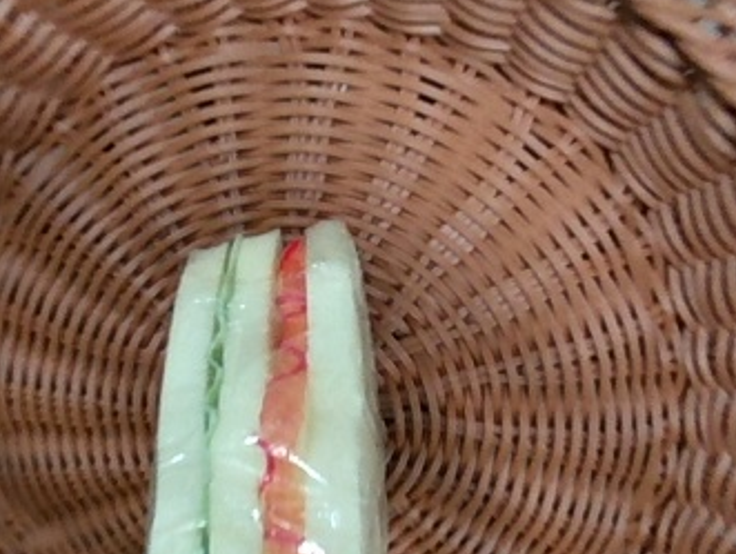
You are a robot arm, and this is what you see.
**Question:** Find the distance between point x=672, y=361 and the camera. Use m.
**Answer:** approximately 0.253 m

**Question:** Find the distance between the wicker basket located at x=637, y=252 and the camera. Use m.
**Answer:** approximately 0.247 m

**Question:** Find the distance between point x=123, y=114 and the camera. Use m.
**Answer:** approximately 0.246 m

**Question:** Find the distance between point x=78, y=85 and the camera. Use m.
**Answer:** approximately 0.241 m

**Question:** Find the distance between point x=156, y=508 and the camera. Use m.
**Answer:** approximately 0.185 m

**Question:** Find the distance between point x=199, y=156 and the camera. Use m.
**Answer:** approximately 0.247 m

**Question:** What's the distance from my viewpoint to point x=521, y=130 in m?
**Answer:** approximately 0.241 m

